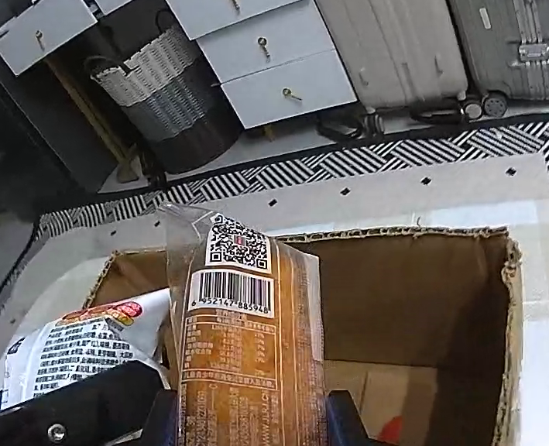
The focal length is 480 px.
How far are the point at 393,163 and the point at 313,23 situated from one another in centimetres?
46.7

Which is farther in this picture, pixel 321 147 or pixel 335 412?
pixel 321 147

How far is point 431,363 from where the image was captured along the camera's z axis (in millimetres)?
241

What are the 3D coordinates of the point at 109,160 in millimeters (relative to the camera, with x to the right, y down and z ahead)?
(-789, -316, 2198)

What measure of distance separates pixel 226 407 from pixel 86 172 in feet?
7.18

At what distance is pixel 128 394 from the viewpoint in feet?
0.39

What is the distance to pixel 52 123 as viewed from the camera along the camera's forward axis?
188.6 centimetres

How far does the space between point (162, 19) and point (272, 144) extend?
24.06 inches

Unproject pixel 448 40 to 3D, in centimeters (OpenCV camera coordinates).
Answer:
(48.5, -52.0, 120.3)

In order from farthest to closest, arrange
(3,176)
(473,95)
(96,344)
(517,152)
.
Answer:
(3,176)
(473,95)
(517,152)
(96,344)

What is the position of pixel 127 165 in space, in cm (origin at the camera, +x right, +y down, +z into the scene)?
(-66.2, -27.3, 208.6)

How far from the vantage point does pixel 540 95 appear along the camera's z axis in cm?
119.8

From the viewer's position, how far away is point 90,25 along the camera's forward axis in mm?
1420

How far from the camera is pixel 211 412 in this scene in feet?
0.32

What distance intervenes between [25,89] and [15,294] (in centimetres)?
89.0

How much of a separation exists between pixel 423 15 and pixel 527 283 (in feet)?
3.65

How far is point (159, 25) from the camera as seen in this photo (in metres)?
1.60

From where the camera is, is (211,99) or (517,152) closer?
(517,152)

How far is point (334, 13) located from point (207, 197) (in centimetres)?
74.4

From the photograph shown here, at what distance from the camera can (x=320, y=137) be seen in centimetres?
160.5

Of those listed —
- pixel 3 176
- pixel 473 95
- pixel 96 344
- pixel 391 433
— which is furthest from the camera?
pixel 3 176

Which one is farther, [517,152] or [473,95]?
[473,95]

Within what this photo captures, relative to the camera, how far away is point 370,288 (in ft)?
0.69
